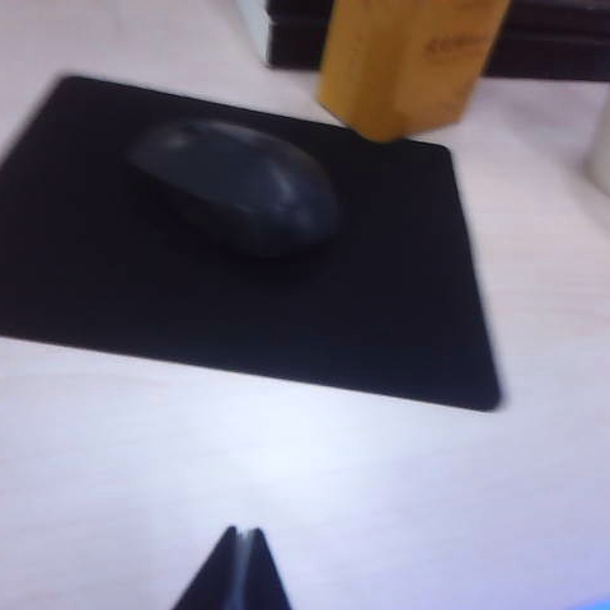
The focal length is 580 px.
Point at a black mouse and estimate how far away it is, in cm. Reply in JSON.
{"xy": [240, 184], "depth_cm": 23.0}
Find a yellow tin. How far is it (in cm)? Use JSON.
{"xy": [411, 65], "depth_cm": 30.0}
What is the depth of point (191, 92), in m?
0.332
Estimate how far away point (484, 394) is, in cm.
22.0
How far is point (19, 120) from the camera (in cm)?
28.6
